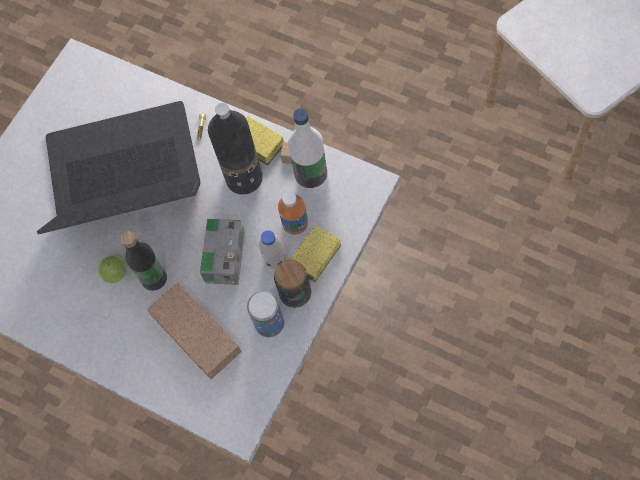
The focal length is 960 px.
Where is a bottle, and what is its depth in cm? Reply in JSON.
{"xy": [235, 150], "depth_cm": 203.9}
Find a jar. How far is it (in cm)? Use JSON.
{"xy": [292, 283], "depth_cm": 200.6}
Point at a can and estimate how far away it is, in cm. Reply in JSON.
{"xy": [265, 313], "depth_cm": 198.2}
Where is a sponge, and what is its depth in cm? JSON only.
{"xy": [316, 251], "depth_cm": 212.6}
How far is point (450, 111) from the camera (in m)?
3.306
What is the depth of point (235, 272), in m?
2.098
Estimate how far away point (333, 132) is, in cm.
330.7
